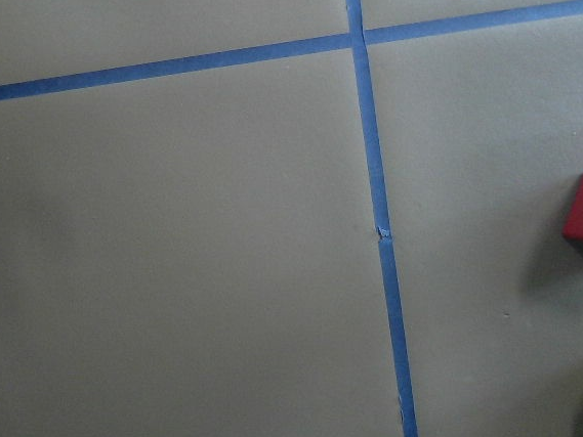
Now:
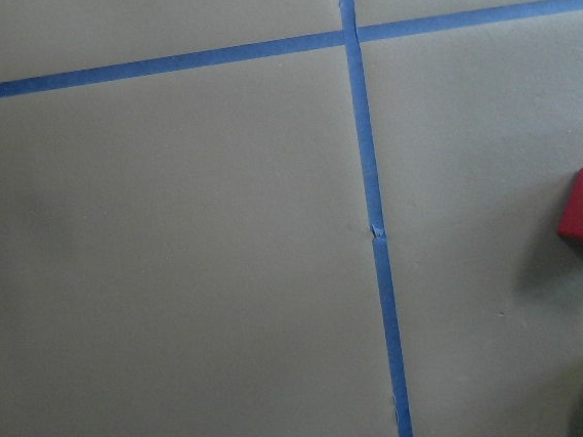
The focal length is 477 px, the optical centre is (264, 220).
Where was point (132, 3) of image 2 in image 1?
[141, 6]
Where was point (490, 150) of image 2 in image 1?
[495, 152]
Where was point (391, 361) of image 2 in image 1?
[397, 361]
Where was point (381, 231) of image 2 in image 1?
[387, 232]
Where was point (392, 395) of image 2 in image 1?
[398, 395]
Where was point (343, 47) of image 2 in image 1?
[350, 50]
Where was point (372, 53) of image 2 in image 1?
[378, 56]
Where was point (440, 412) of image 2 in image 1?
[445, 413]
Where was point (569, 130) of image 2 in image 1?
[574, 132]
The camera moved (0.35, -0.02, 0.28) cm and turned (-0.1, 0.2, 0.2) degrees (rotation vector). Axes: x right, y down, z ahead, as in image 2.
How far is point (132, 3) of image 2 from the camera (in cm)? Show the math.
In image 1: (141, 6)
Lens distortion: small
Corrected for the turn = (141, 6) rotated by (0.1, -0.2, -0.2) degrees = (138, 5)
Parallax in x = 138 - 132 = 6 px, too small to triangulate
Depth by eye ≈ 31.7 cm
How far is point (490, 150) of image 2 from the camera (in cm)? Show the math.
In image 1: (495, 152)
Lens distortion: small
Corrected for the turn = (495, 152) rotated by (0.1, -0.2, -0.2) degrees = (493, 150)
Parallax in x = 493 - 490 = 3 px, too small to triangulate
Depth by eye ≈ 32.5 cm
